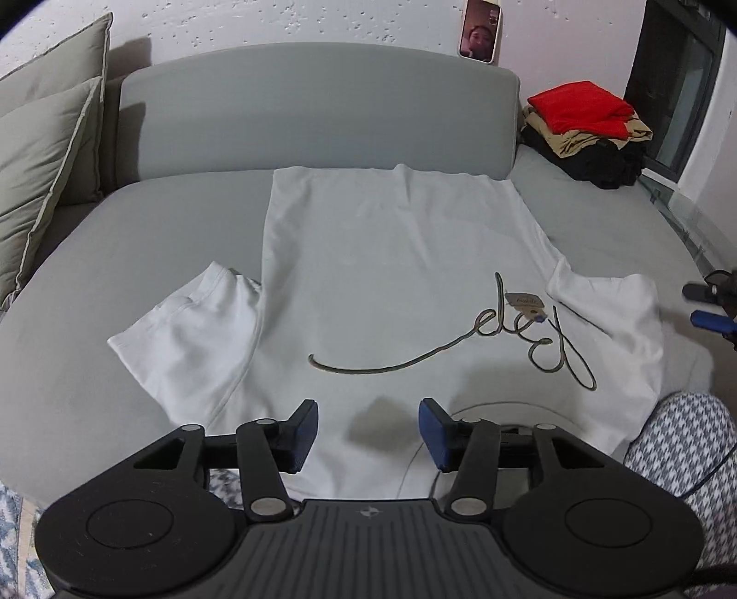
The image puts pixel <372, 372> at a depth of 28 centimetres.
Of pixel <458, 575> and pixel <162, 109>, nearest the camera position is pixel <458, 575>.
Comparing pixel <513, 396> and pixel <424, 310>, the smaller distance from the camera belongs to pixel <513, 396>.
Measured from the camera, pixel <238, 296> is 33 centimetres away.
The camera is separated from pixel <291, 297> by 34 centimetres.
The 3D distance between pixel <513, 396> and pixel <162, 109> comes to 78 centimetres.
